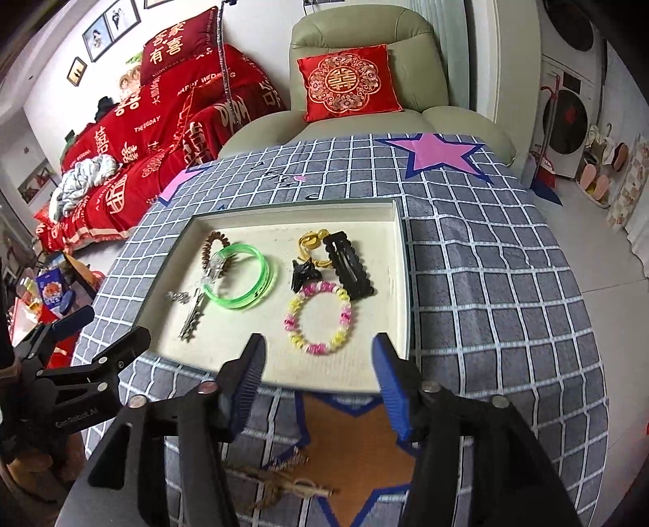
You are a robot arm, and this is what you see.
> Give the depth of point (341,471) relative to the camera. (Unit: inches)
5.9 in
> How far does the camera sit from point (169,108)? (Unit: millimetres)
1153 mm
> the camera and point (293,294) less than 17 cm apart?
Nope
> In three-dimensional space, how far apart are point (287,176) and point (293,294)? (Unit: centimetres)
24.1 cm
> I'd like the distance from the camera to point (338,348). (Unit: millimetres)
211 mm
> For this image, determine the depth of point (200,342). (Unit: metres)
0.239 m
